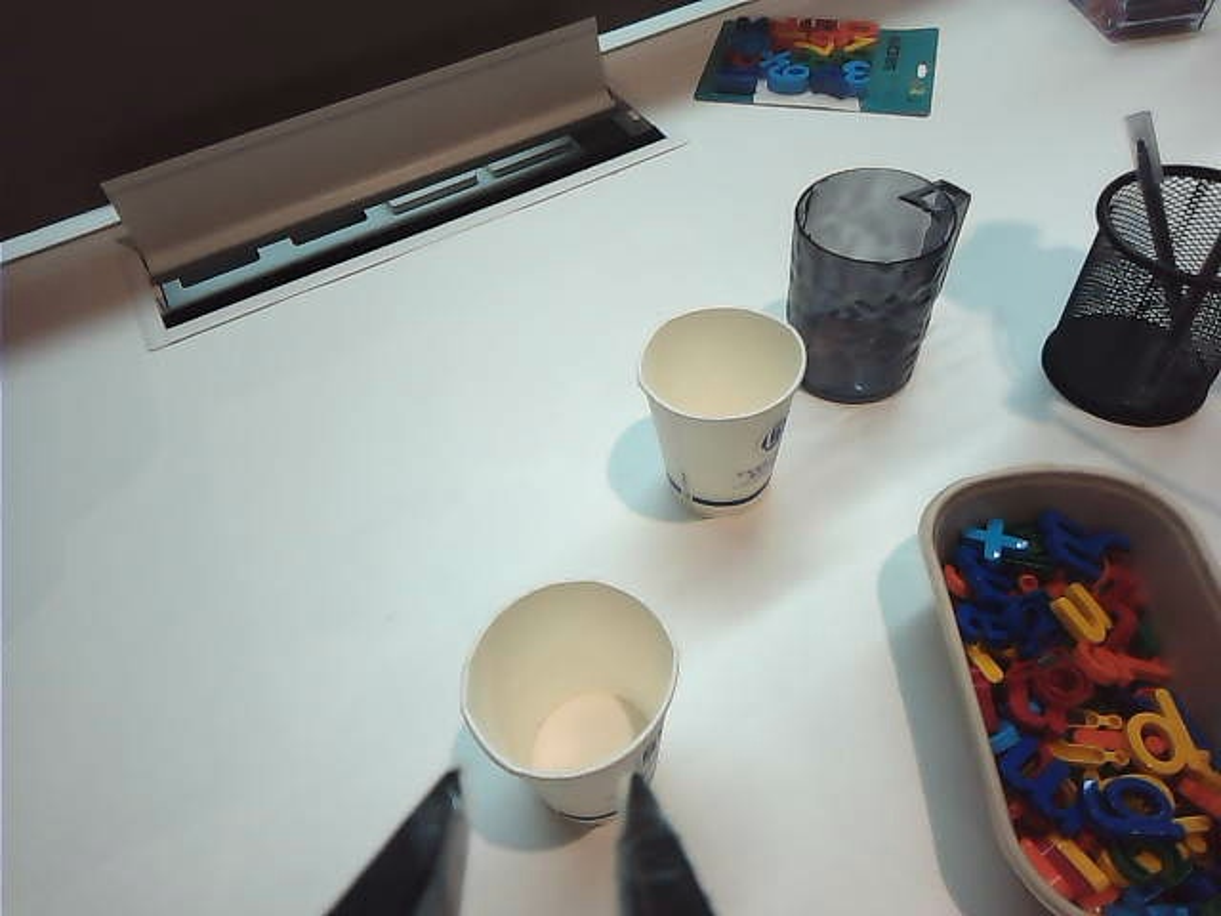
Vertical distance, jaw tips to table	26 centimetres
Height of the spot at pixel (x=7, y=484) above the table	0 centimetres
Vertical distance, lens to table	36 centimetres
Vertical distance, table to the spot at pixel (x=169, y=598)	0 centimetres
